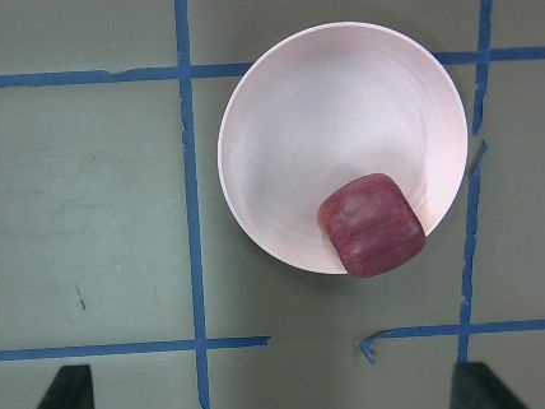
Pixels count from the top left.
L/R of the plate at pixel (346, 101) w.r.t. gripper: Right.
forward end effector travel left to the plate: 34.4 centimeters.
